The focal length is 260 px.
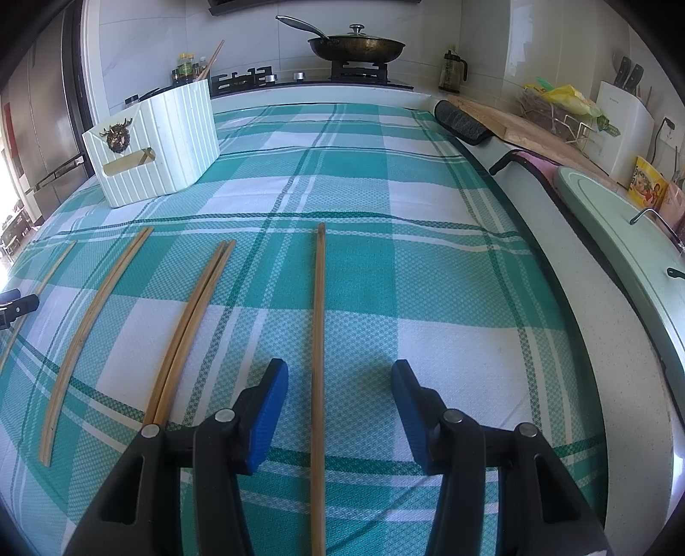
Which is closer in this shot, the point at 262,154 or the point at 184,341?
the point at 184,341

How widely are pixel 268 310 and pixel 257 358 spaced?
30 mm

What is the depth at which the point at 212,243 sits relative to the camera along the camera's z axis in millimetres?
184

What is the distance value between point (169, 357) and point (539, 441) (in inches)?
6.71

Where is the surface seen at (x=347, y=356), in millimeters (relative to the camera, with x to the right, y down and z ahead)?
(5, 30, 127)

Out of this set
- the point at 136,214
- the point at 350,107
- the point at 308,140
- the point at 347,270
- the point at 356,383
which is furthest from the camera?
the point at 350,107

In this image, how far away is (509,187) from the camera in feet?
0.665

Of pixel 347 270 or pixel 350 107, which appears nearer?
pixel 347 270

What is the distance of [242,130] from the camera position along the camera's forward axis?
0.397m

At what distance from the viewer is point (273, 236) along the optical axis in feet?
0.612

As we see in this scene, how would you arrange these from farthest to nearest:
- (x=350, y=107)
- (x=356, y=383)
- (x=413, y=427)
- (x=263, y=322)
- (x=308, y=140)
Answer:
1. (x=350, y=107)
2. (x=308, y=140)
3. (x=263, y=322)
4. (x=356, y=383)
5. (x=413, y=427)

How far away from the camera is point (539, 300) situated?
0.143 m

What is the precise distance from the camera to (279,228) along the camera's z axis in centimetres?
19.3

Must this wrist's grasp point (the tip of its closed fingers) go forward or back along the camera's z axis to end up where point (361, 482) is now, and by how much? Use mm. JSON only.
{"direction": "back", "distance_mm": 40}

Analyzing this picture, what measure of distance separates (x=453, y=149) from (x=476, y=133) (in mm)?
65

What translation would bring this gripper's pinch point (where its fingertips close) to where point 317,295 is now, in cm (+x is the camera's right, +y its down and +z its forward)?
(-1.3, -3.7, 2.0)

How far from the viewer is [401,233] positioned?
7.39 inches

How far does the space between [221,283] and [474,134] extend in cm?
33.2

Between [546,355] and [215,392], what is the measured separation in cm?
18.4

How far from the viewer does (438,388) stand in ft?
0.376

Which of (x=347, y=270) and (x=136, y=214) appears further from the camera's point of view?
(x=136, y=214)

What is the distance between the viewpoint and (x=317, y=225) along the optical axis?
0.194 metres

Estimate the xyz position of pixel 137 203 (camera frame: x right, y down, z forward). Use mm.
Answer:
(-248, -114, 241)

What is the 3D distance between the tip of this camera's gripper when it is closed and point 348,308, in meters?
0.034

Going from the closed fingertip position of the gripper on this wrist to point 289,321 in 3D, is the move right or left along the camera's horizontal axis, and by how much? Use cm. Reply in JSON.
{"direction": "left", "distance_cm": 2.7}

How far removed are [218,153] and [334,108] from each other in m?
0.324

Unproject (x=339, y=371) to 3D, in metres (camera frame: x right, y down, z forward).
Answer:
(0.001, 0.036, 0.122)
